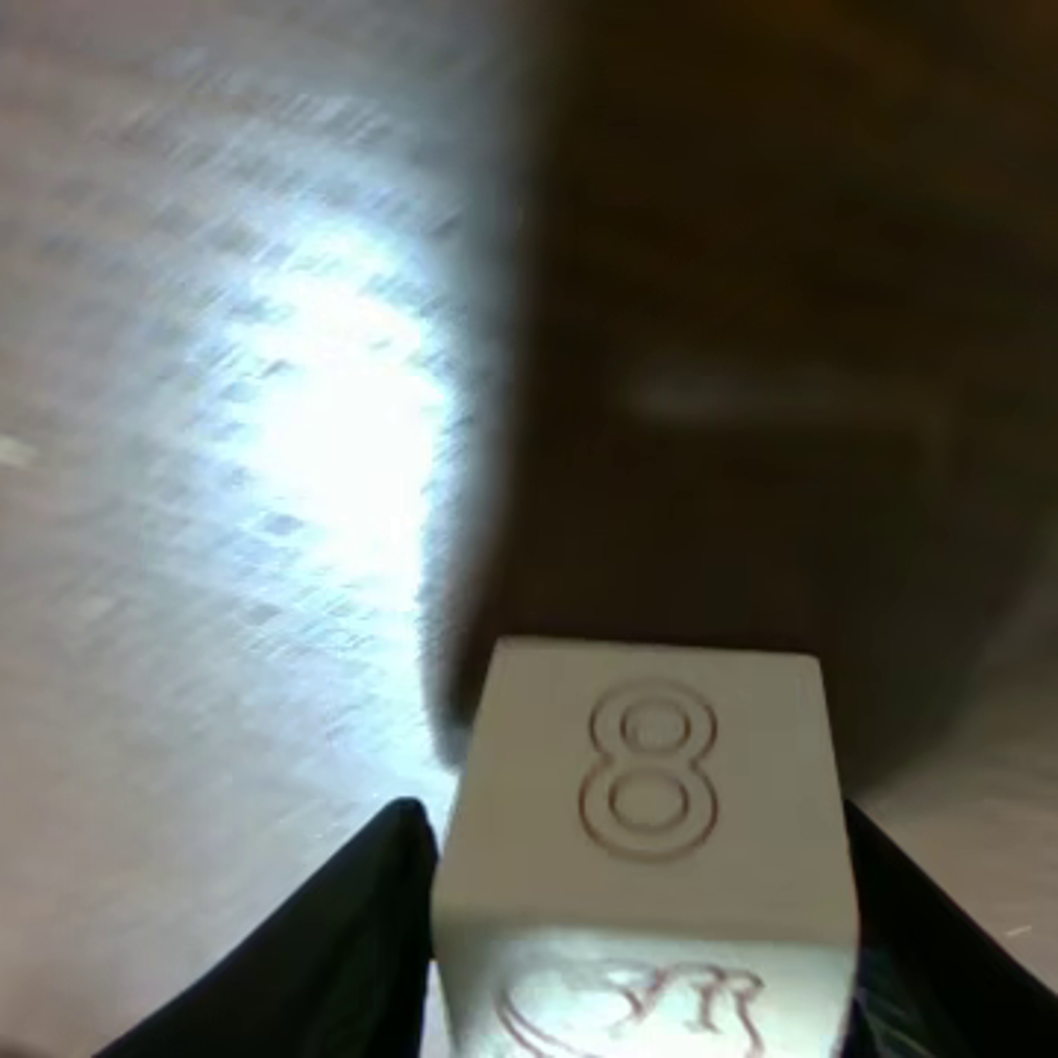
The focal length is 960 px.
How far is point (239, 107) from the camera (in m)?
0.066
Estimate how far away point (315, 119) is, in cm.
6.6
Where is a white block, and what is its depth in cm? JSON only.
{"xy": [645, 894], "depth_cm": 7.0}
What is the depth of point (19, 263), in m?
0.073
